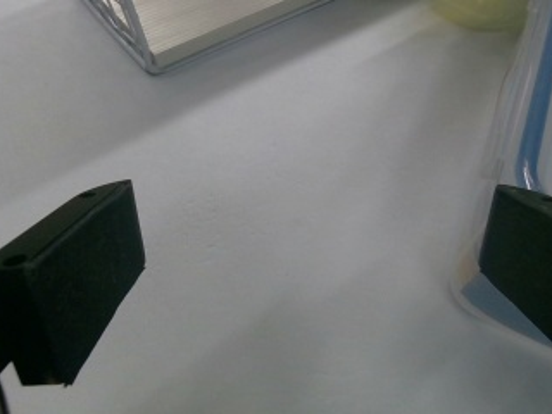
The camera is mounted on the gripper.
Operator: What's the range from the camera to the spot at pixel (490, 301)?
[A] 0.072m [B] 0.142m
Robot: B
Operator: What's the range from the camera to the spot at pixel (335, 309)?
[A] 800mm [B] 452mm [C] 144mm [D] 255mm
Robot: C
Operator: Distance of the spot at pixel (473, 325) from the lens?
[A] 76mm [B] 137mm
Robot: B
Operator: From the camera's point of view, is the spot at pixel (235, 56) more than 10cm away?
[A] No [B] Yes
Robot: B
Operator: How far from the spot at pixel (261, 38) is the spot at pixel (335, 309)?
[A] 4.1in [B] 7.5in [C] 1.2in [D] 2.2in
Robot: B
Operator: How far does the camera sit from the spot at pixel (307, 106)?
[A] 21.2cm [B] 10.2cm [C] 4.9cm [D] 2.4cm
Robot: A
